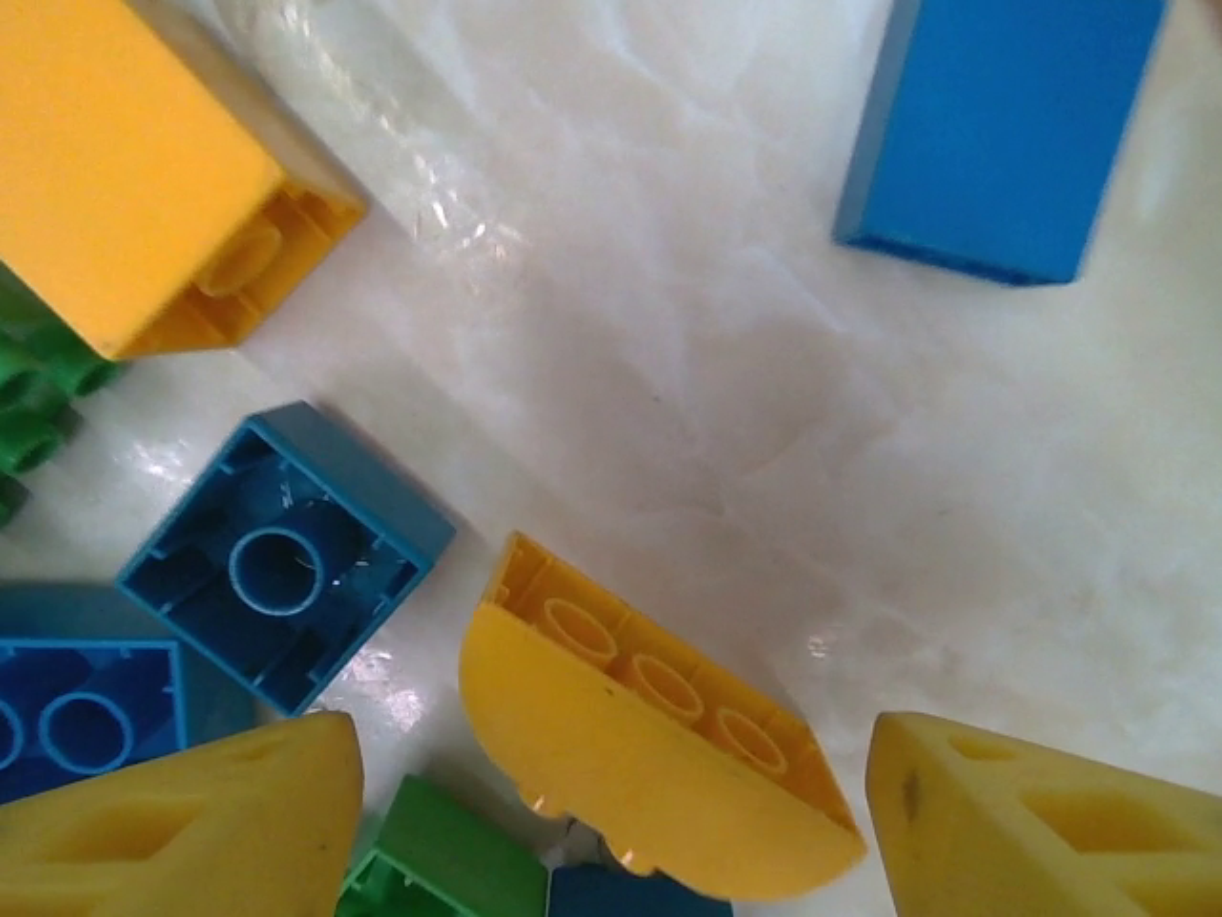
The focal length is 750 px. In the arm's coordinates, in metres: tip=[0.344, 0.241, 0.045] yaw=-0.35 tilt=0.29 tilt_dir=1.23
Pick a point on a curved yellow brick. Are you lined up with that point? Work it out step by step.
Curved yellow brick: at (640, 736)
Where the gripper would land: (616, 724)
Offset right in the image: about 0.003 m
Offset up in the image: about -0.002 m
Image right, in the arm's axes = (cos(yaw), sin(yaw)) = (cos(-0.35), sin(-0.35)) = (0.939, -0.343)
Image up, in the arm's axes = (-sin(yaw), cos(yaw)) = (0.343, 0.939)
Move = offset right * image right + offset up * image up = 0.003 * (0.939, -0.343) + (-0.002) * (0.343, 0.939) = (0.002, -0.003) m
New position = tip + move = (0.344, 0.241) + (0.002, -0.003) = (0.346, 0.238) m
Length of the move = sqrt(0.002^2 + (-0.003)^2) = 0.004 m
Lined up (within 0.02 m)? 0.004 < 0.02, so yes
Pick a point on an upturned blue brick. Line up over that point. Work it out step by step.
Upturned blue brick: at (287, 554)
Where the gripper would land: (616, 724)
Offset right in the image: about -0.048 m
Offset up in the image: about 0.019 m
Image right, in the arm's axes = (cos(yaw), sin(yaw)) = (cos(-0.35), sin(-0.35)) = (0.939, -0.343)
Image up, in the arm's axes = (-sin(yaw), cos(yaw)) = (0.343, 0.939)
Move = offset right * image right + offset up * image up = -0.048 * (0.939, -0.343) + 0.019 * (0.343, 0.939) = (-0.039, 0.034) m
New position = tip + move = (0.344, 0.241) + (-0.039, 0.034) = (0.305, 0.275) m
Length of the move = sqrt((-0.039)^2 + 0.034^2) = 0.052 m
Lined up to begin with (within 0.02 m)? 0.052 >= 0.02, so no
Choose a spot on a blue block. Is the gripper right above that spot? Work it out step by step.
Blue block: at (1003, 134)
Where the gripper would land: (616, 724)
Offset right in the image: about 0.052 m
Offset up in the image: about 0.077 m
Image right, in the arm's axes = (cos(yaw), sin(yaw)) = (cos(-0.35), sin(-0.35)) = (0.939, -0.343)
Image up, in the arm's axes = (-sin(yaw), cos(yaw)) = (0.343, 0.939)
Move = offset right * image right + offset up * image up = 0.052 * (0.939, -0.343) + 0.077 * (0.343, 0.939) = (0.075, 0.054) m
New position = tip + move = (0.344, 0.241) + (0.075, 0.054) = (0.419, 0.295) m
Length of the move = sqrt(0.075^2 + 0.054^2) = 0.092 m
Lined up (within 0.02 m)? 0.092 >= 0.02, so no
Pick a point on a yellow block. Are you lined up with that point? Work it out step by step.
Yellow block: at (153, 172)
Where the gripper would land: (616, 724)
Offset right in the image: about -0.052 m
Offset up in the image: about 0.069 m
Image right, in the arm's axes = (cos(yaw), sin(yaw)) = (cos(-0.35), sin(-0.35)) = (0.939, -0.343)
Image up, in the arm's axes = (-sin(yaw), cos(yaw)) = (0.343, 0.939)
Move = offset right * image right + offset up * image up = -0.052 * (0.939, -0.343) + 0.069 * (0.343, 0.939) = (-0.025, 0.083) m
New position = tip + move = (0.344, 0.241) + (-0.025, 0.083) = (0.319, 0.324) m
Length of the move = sqrt((-0.025)^2 + 0.083^2) = 0.087 m
Lined up (within 0.02 m)? 0.087 >= 0.02, so no
